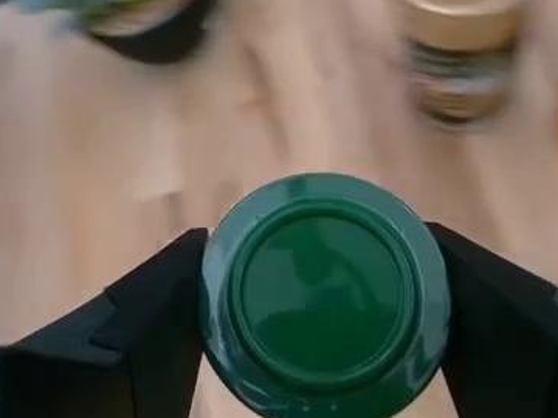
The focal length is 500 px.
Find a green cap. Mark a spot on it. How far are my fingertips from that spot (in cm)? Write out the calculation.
Where the fingertips would meet: at (318, 252), depth ~ 11.0 cm
Green cap: at (324, 304), depth ~ 8.4 cm
Forward = object depth - fingertip depth = 8.4 - 11.0 = -2.6 cm
Right of the fingertips ~ -0.1 cm
Down from the fingertips ~ 0.4 cm
Total distance = sqrt(forward**2 + right**2 + down**2) = sqrt((-2.6)**2 + (-0.1)**2 + 0.4**2) = 2.6 cm
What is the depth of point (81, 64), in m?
0.386
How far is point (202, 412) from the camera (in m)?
0.266
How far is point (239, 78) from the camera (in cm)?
33.6
